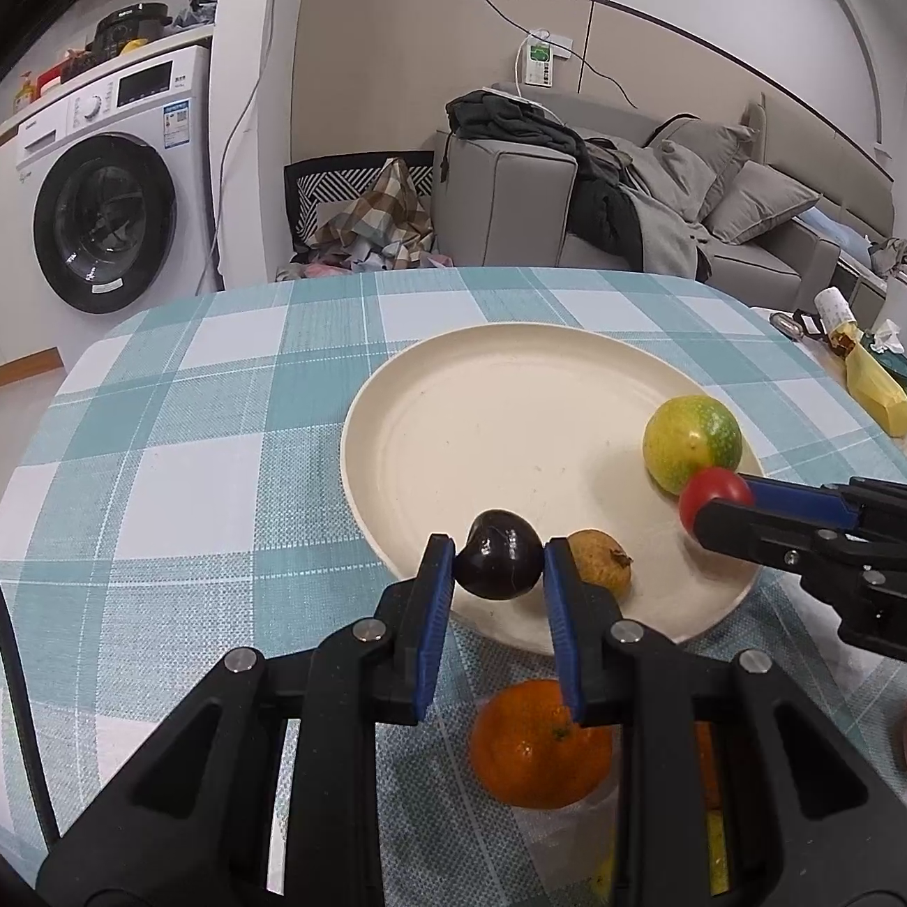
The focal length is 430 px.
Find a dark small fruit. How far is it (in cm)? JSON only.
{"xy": [500, 561], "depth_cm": 11.2}
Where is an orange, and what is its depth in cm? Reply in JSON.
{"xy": [531, 757], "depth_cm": 8.7}
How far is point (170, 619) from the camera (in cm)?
11.9
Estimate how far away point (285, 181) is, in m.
1.020
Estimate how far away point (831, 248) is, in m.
1.061
